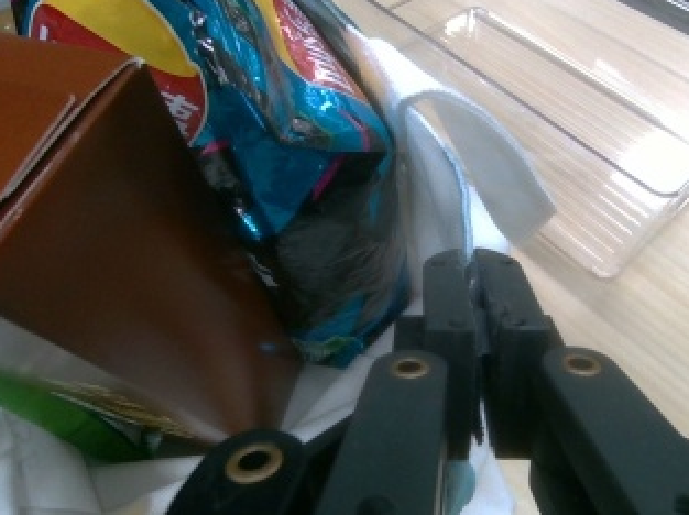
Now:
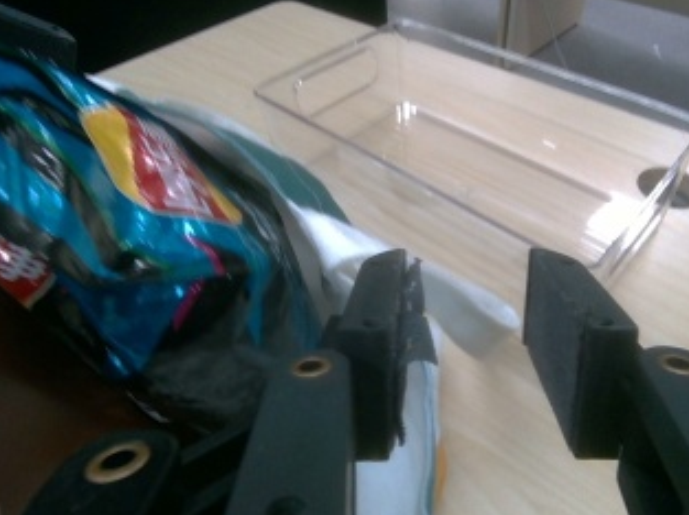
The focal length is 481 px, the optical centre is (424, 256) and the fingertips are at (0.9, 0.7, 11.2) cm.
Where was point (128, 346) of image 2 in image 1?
[271, 210]
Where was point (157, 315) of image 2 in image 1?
[301, 183]
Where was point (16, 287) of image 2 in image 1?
[187, 127]
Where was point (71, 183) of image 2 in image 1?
[258, 42]
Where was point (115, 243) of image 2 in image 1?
[290, 103]
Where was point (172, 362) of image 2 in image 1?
[306, 230]
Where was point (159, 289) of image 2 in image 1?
[310, 157]
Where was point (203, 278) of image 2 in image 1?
[352, 152]
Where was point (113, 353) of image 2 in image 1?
[255, 214]
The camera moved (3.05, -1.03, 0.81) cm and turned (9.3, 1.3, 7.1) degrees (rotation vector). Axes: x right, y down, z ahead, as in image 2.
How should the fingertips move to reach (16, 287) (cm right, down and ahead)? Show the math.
Same point in image 1: (187, 127)
Lens distortion: small
Corrected for the turn = (187, 127) rotated by (-9.3, -1.3, -7.1) degrees = (170, 237)
Disparity in x = 170 - 16 = 154 px
Pixels from centre = 170 - 424 = -254 px
Depth = (focal length * move right - pixels from centre * move ahead) / disparity = (481 * 3.05 - (-254) * 0.81) / 154 = (1467.05 - (-205.74)) / 154 = 1672.79 / 154 = 10.9 cm
Right of the camera ~ -9.4 cm
Down from the camera ~ 0.7 cm
From the fingertips = (right, down, depth) - fingertips = (-9.4, 0.7, 10.9) - (0.9, 0.7, 11.2) = (-10.3, 0.0, -0.3) cm
Between the fingers? no
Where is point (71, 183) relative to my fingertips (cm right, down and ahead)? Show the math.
Same point in image 1: (258, 42)
Lens distortion: small
Corrected for the turn = (258, 42) rotated by (-9.3, -1.3, -7.1) degrees = (235, 150)
Disparity in x = 235 - 71 = 164 px
Pixels from centre = 235 - 424 = -189 px
Depth = (focal length * move right - pixels from centre * move ahead) / disparity = (481 * 3.05 - (-189) * 0.81) / 164 = (1467.05 - (-153.09)) / 164 = 1620.14 / 164 = 9.9 cm
Right of the camera = (x - centre x) * depth / focal length = (71 - 424) * 9.9 / 481 = -7.3 cm
Down from the camera = (y - centre y) * depth / focal length = (183 - 256) * 9.9 / 481 = -1.5 cm
From the fingertips = (right, down, depth) - fingertips = (-7.3, -1.5, 9.9) - (0.9, 0.7, 11.2) = (-8.2, -2.2, -1.3) cm
Between the fingers? no
